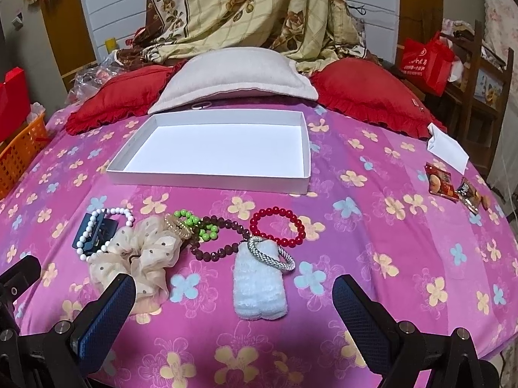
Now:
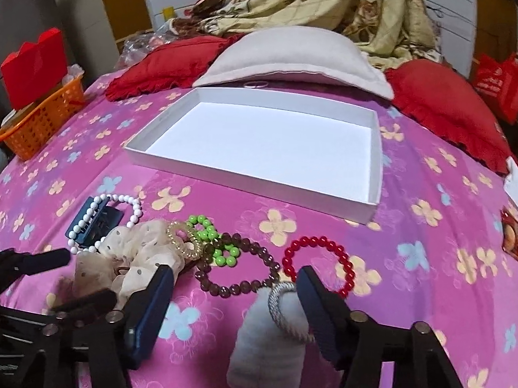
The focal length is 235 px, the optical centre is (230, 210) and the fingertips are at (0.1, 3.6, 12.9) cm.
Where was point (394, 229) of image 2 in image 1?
[328, 194]
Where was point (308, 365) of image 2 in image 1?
[288, 290]
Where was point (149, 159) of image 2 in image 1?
[129, 176]
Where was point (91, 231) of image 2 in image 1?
[96, 238]
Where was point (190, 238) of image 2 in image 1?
[180, 225]
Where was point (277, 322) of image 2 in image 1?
[258, 258]
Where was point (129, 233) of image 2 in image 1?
[132, 230]
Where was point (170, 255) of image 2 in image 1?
[171, 236]
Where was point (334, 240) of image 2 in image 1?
[284, 207]
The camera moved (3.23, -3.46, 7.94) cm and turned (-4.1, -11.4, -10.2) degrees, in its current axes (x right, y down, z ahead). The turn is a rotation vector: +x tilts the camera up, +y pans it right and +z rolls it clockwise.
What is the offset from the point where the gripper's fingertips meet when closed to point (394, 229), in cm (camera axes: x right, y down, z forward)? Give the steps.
Same point in image 1: (328, 194)
Lens distortion: too large to triangulate
Depth by eye ≈ 20.3 cm
Right of the camera ≈ 17.2 cm
Down from the camera ≈ 2.0 cm
From the fingertips = (right, down, depth) - fingertips = (17.2, 2.0, 20.3) - (0.1, 3.6, 12.9) = (17.1, -1.6, 7.4) cm
Between the fingers? no
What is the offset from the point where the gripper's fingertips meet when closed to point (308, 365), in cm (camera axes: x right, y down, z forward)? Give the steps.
Same point in image 1: (288, 290)
Lens distortion: too large to triangulate
Depth by eye ≈ 14.4 cm
Right of the camera ≈ 6.0 cm
Down from the camera ≈ 11.8 cm
From the fingertips = (right, down, depth) - fingertips = (6.0, 11.8, 14.4) - (0.1, 3.6, 12.9) = (5.9, 8.2, 1.5) cm
Between the fingers? no
